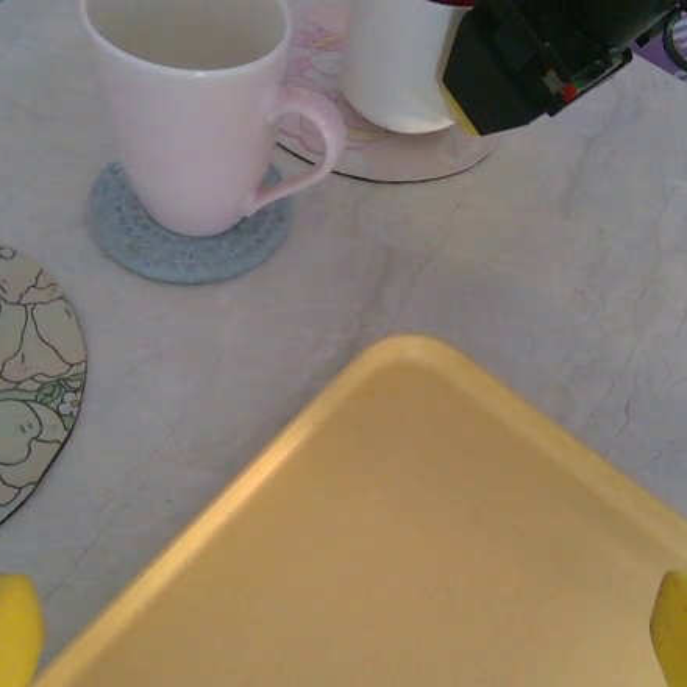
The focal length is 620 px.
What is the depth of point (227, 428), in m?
0.271
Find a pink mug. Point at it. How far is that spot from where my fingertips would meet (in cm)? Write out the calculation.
Where the fingertips would meet: pixel (346, 608), depth ≈ 9.3 cm
Pink mug: pixel (210, 172), depth ≈ 26.6 cm
Forward = object depth − fingertip depth = 26.6 − 9.3 = 17.3 cm
Right of the fingertips ≈ -5.8 cm
Down from the fingertips ≈ -12.4 cm
Distance = √(forward² + right² + down²) = √(17.3² + (-5.8)² + (-12.4)²) = 22.1 cm
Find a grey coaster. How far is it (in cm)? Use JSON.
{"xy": [125, 233], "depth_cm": 31.1}
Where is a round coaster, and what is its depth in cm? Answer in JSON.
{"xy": [3, 319], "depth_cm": 27.8}
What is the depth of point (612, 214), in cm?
38.1
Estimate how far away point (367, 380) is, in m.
0.290
